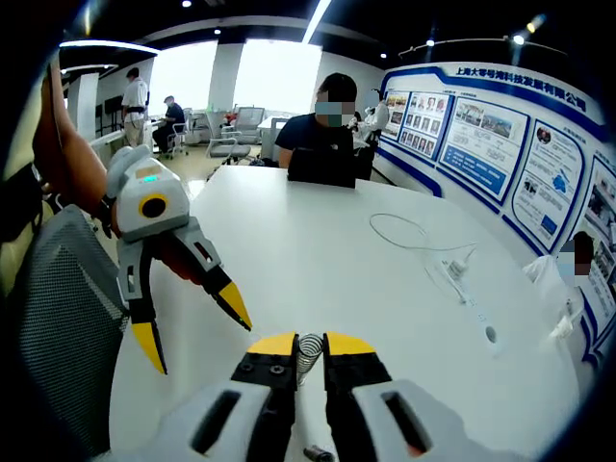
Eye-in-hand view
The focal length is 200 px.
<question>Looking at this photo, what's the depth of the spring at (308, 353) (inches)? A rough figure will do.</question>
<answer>4 inches</answer>
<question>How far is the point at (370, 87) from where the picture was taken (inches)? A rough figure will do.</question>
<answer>139 inches</answer>
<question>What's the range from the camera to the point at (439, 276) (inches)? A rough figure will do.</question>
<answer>14 inches</answer>
